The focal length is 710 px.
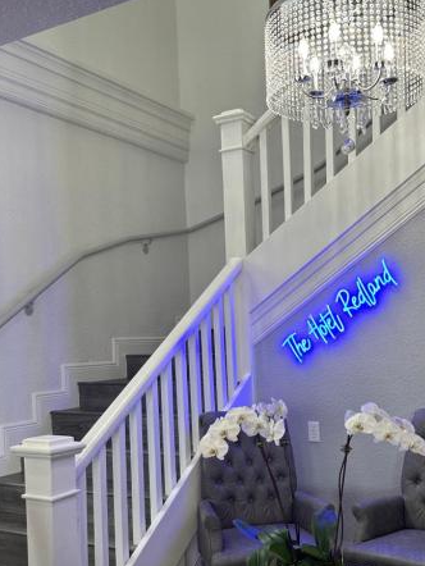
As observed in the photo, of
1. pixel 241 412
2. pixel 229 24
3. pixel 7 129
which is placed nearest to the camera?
pixel 241 412

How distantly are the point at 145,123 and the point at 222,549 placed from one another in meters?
3.62

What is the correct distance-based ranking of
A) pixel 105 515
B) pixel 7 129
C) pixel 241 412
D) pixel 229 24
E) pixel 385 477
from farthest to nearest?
pixel 229 24 → pixel 7 129 → pixel 385 477 → pixel 105 515 → pixel 241 412

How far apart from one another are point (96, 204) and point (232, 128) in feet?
4.24

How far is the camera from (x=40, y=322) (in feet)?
15.2

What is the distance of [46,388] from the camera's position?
462 centimetres

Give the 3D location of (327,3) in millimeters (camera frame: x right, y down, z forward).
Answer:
(460, -1105, 2956)

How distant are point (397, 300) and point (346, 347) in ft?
1.29

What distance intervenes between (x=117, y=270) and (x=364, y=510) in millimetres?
2753

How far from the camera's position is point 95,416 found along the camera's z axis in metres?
4.33

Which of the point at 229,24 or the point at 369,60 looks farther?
the point at 229,24

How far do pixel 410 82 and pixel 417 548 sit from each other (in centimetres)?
205

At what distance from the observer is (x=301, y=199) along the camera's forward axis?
549 centimetres

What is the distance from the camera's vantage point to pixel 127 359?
5309mm

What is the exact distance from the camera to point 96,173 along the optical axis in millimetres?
5270

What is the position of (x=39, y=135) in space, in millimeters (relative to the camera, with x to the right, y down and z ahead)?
(-1126, -949, 4814)

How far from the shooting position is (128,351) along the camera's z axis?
5.37 metres

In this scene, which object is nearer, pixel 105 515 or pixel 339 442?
pixel 105 515

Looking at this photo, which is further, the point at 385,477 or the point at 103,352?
the point at 103,352

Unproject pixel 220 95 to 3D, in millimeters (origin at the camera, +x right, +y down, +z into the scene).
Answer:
(75, -1547, 6137)

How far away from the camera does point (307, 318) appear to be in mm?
4094

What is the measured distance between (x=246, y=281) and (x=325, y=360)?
0.69m

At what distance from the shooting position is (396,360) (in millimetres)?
3809
